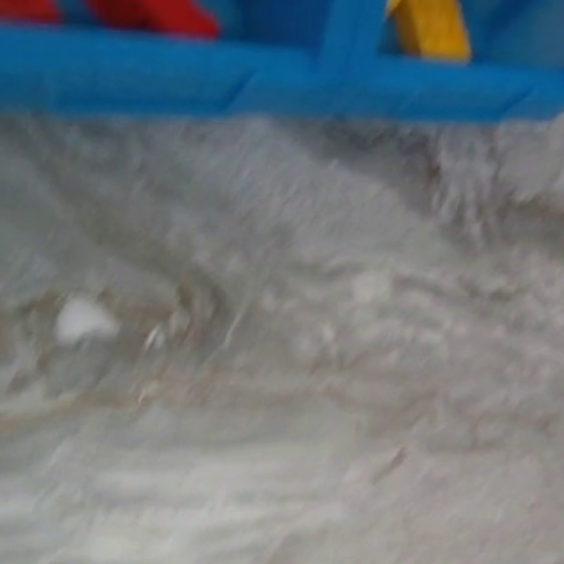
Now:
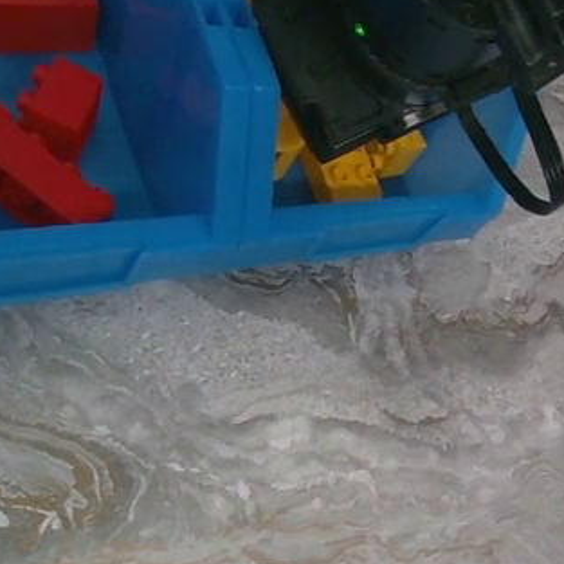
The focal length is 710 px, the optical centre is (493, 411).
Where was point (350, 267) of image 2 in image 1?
[436, 134]
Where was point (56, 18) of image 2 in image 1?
out of view
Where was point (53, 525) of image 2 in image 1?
[158, 338]
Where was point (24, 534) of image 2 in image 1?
[132, 343]
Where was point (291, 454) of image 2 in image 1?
[372, 307]
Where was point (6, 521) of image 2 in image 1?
[116, 328]
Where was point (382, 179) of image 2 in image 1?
[471, 51]
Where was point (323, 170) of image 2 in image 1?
[421, 30]
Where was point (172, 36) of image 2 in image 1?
out of view
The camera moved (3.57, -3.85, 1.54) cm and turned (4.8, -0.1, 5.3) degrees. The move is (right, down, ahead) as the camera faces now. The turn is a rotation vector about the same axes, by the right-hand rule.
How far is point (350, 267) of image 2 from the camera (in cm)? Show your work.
Same point in image 1: (436, 134)
Lens distortion: small
Without the rotation = (436, 134) rotated by (-4.8, 0.1, -5.3) degrees = (417, 207)
Disparity in x = 417 - 350 = 67 px
Pixels from centre = 417 - 493 = -76 px
Depth = (focal length * move right - pixels from centre * move ahead) / disparity = (710 * 3.57 - (-76) * 1.54) / 67 = (2534.7 - (-117.04)) / 67 = 2651.74 / 67 = 39.6 cm
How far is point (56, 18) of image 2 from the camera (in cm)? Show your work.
Same point in image 1: out of view, so can't triangulate
Estimated depth ~ 31.2 cm
